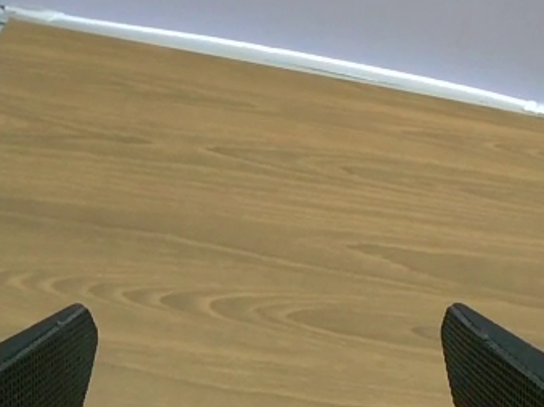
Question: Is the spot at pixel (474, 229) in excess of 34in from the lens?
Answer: No

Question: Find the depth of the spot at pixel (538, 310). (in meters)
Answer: 0.497m

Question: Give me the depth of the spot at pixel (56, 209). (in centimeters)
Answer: 49.8cm

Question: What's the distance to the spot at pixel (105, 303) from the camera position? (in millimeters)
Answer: 444mm

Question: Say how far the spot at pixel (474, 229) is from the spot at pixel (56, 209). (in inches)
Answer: 13.8in

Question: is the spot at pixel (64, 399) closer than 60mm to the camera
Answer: No

